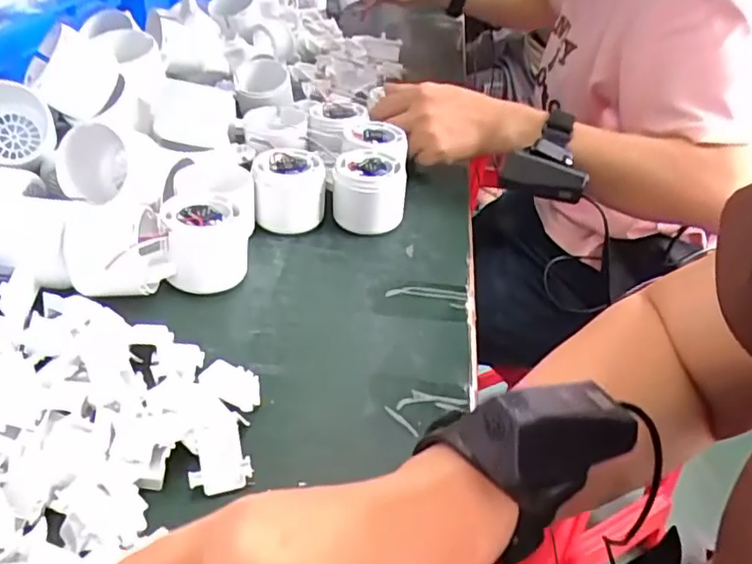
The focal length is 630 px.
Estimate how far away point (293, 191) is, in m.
0.49
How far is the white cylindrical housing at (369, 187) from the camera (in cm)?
52.3
